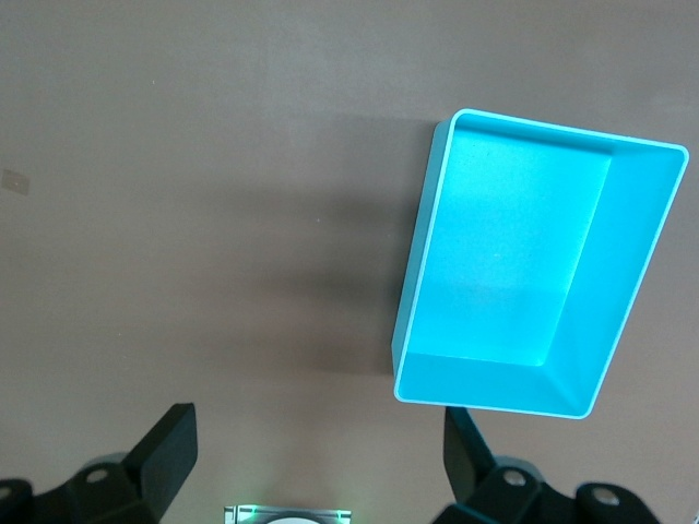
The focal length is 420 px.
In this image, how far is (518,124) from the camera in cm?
40.6

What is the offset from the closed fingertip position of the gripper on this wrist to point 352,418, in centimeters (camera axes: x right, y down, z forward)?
(1.1, 16.2, 44.1)

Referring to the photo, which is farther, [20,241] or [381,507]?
[381,507]

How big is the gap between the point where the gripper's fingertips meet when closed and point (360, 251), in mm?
373

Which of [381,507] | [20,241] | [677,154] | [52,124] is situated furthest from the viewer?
[381,507]

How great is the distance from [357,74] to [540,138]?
220mm

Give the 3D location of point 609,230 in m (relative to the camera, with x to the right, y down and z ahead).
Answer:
(0.304, -0.039, 0.495)

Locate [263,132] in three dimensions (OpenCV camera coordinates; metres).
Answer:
(-0.101, -0.149, 0.480)

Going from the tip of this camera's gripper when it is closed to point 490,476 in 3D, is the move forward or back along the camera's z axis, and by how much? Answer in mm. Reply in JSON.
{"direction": "back", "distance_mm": 57}

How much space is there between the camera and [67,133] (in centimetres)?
47.1

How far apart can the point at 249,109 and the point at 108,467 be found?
1.405ft

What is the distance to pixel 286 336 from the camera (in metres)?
0.560

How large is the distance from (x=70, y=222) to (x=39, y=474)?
1.282 ft

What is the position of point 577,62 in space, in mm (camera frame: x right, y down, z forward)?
(253, -227, 471)

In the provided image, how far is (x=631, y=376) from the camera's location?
1.980 ft

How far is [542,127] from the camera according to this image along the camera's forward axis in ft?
1.308

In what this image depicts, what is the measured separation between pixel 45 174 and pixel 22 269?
12.6 cm

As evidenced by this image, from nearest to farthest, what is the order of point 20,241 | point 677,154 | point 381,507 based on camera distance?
point 677,154 < point 20,241 < point 381,507

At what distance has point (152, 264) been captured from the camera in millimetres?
521

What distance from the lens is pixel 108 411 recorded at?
1.913 feet

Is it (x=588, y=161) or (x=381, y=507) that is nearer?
(x=588, y=161)

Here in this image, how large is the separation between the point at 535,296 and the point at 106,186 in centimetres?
55.1

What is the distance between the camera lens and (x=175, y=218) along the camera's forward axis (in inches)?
19.90

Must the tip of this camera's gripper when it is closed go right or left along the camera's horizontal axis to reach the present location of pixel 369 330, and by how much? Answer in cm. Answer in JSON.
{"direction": "right", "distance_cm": 3.4}

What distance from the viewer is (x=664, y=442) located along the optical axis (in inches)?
25.32

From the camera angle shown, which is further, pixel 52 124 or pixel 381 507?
pixel 381 507

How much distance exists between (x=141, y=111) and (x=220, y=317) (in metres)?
0.260
